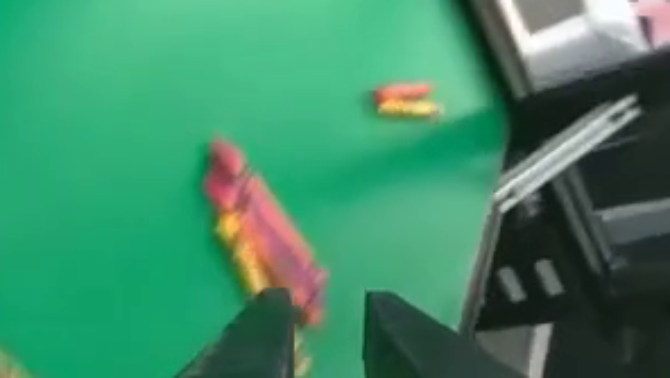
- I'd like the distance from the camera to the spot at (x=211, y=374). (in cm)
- 7.5 centimeters or so.
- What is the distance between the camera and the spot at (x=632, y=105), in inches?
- It's roughly 26.0 inches from the lens.
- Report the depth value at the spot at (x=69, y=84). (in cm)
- That's 25.6 centimeters.
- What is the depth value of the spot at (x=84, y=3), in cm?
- Roughly 27.2 centimeters.
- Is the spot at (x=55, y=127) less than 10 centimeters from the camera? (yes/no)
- no
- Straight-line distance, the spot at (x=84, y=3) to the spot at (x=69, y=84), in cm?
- ~3.7 centimeters
